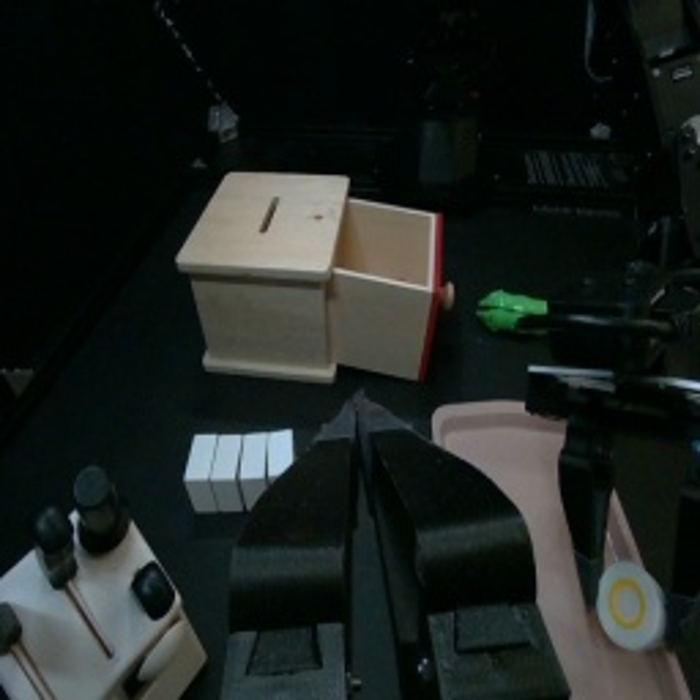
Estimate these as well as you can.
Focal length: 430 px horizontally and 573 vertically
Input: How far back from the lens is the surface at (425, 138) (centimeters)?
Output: about 69 cm
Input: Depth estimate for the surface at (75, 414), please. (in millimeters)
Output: about 464 mm
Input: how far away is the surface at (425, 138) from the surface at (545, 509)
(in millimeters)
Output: about 477 mm
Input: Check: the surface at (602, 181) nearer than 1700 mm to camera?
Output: yes
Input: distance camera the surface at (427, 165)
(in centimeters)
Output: about 69 cm
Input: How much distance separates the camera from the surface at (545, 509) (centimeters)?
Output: about 39 cm
